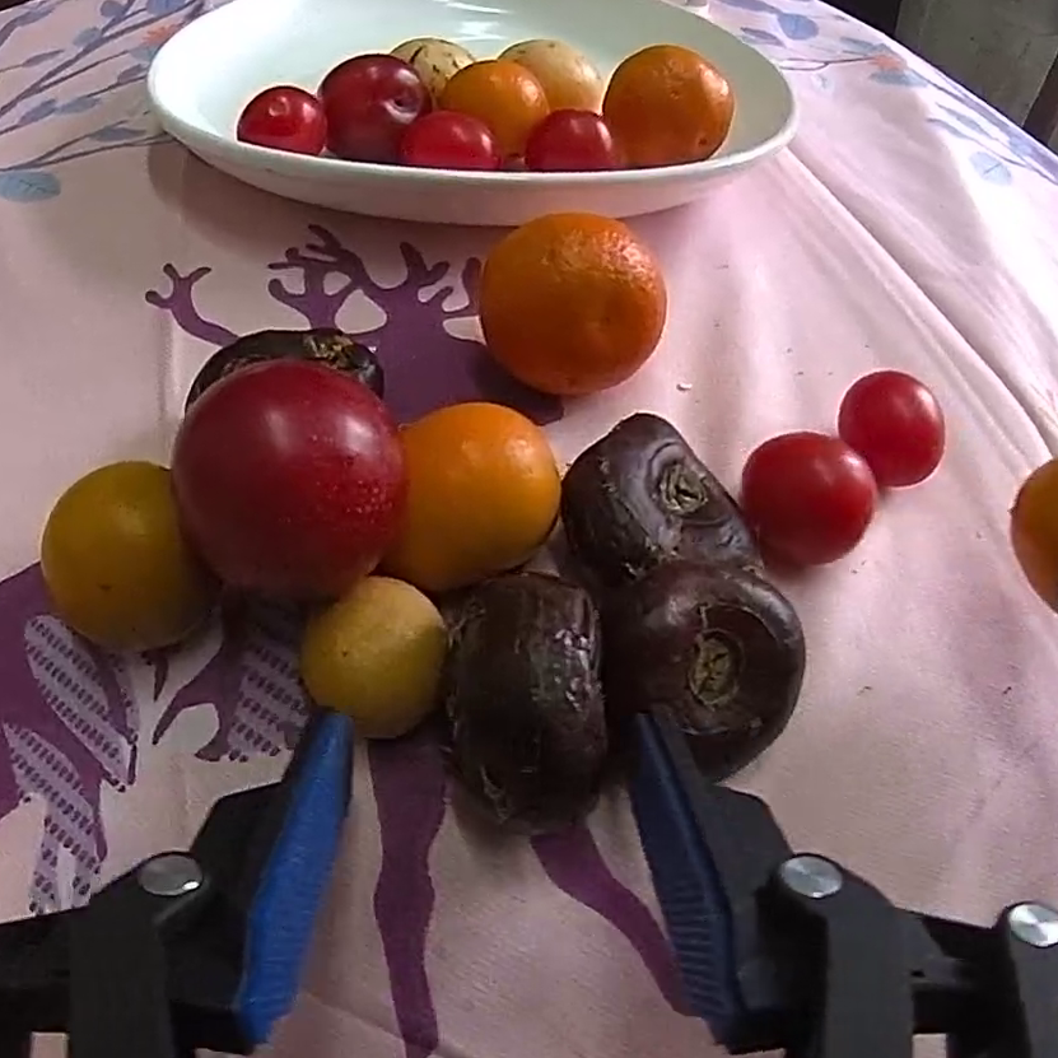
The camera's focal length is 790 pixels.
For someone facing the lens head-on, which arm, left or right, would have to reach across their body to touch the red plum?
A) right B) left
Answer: B)
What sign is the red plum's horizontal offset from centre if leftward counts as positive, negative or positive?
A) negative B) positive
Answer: B)
